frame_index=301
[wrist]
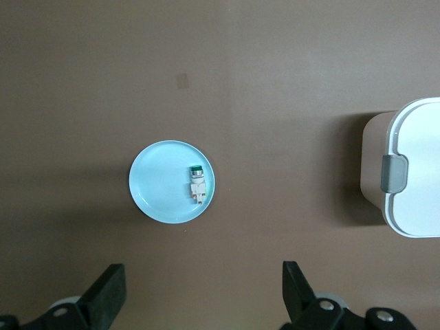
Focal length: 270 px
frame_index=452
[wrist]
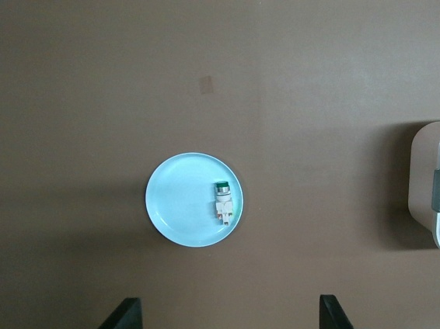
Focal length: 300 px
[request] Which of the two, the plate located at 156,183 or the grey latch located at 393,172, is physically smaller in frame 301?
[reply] grey latch
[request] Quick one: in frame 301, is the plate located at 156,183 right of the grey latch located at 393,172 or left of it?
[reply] left
